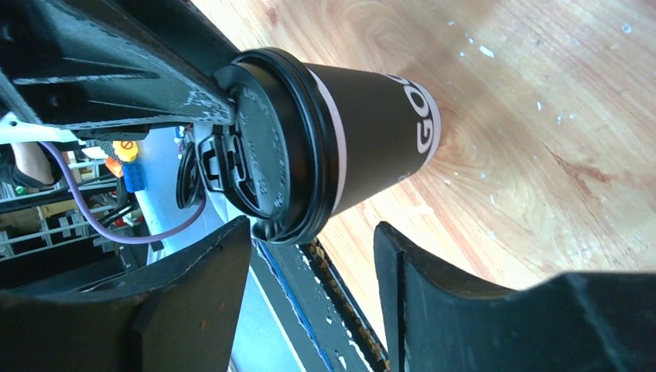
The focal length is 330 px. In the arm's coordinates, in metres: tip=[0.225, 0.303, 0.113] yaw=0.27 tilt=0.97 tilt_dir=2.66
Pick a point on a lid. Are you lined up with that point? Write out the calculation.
Lid: at (267, 151)
Going straight down, the gripper lands at: (311, 224)
Offset right in the picture: about -0.003 m
Offset up in the picture: about 0.035 m
Picture right, in the arm's axes = (cos(yaw), sin(yaw)) = (cos(0.27), sin(0.27)) = (0.964, 0.267)
Picture up, in the arm's axes = (-sin(yaw), cos(yaw)) = (-0.267, 0.964)
Move = offset right * picture right + offset up * picture up = -0.003 * (0.964, 0.267) + 0.035 * (-0.267, 0.964) = (-0.012, 0.033) m
Goal = tip + move = (0.225, 0.303) + (-0.012, 0.033) = (0.213, 0.336) m
Length of the move = sqrt((-0.012)^2 + 0.033^2) = 0.035 m
Lined up (within 0.02 m)? 0.035 >= 0.02, so no
